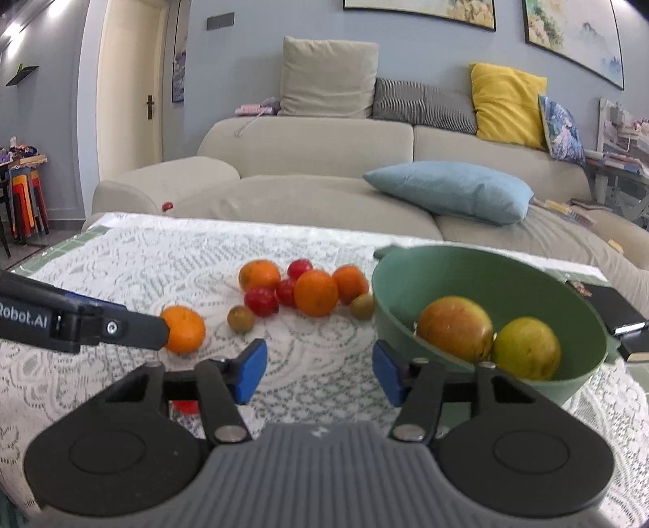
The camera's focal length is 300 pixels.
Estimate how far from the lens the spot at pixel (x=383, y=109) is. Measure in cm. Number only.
121.1

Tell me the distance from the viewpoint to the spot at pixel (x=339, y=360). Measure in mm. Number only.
258

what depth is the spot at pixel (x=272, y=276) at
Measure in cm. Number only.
33.4

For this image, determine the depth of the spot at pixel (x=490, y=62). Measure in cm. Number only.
108.2

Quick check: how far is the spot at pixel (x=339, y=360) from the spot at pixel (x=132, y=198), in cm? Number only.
81.3

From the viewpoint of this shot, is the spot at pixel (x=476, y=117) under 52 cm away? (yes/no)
No

